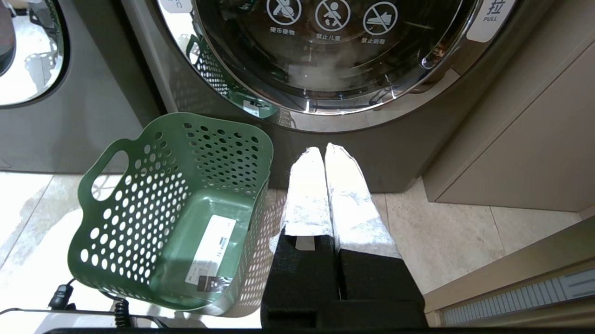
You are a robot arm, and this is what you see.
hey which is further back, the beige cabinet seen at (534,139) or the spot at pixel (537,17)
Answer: beige cabinet seen at (534,139)
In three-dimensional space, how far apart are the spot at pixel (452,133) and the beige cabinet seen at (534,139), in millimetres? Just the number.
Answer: 162
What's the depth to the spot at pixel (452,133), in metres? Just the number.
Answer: 0.728
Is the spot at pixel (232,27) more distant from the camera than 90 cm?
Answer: no
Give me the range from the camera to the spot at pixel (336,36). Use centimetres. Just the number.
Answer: 47.2
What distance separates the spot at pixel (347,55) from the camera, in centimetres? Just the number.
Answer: 50.2
